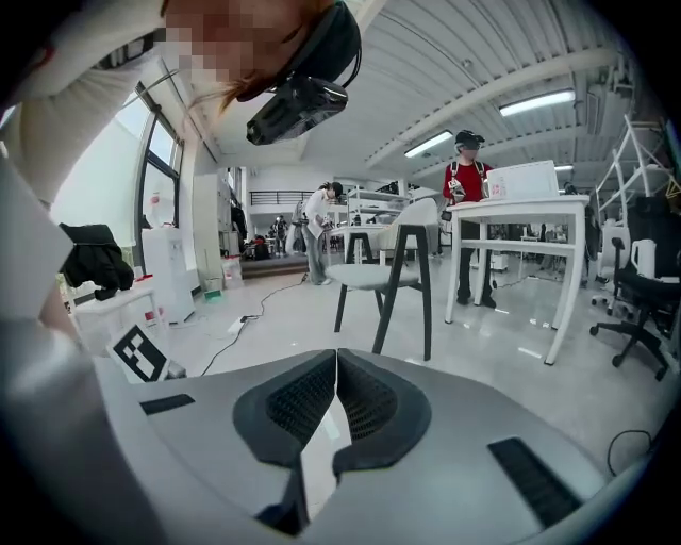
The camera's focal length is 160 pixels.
Query: Can you tell how much farther the camera is from the point at (271, 283) than from the point at (314, 317) (m)?
Result: 1.22 m
Query: What's the distance from my viewpoint to the point at (355, 324) (m)?
Result: 1.11 m
Query: What's the camera depth reading for the point at (318, 301) (m)?
Result: 1.60 m
Query: What's the distance between the point at (314, 317) and the point at (355, 324) (m)?
Result: 0.34 m
